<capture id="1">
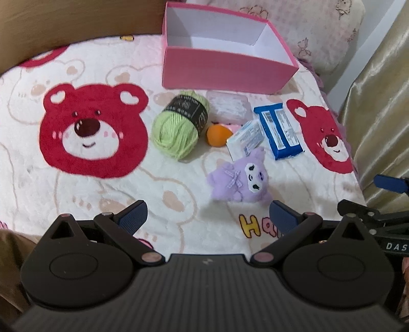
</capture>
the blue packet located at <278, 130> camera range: 16 in
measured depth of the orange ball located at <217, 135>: 14 in
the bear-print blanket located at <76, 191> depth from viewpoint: 10 in
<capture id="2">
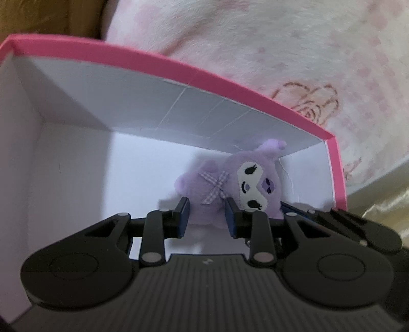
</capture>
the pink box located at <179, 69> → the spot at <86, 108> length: 3 in
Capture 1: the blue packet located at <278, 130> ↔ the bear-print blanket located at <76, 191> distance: 16 in
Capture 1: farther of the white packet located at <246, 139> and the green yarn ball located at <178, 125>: The white packet
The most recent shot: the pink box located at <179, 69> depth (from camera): 4 in
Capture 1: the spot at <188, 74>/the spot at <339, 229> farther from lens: The spot at <188, 74>
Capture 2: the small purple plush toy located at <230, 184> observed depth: 6 in
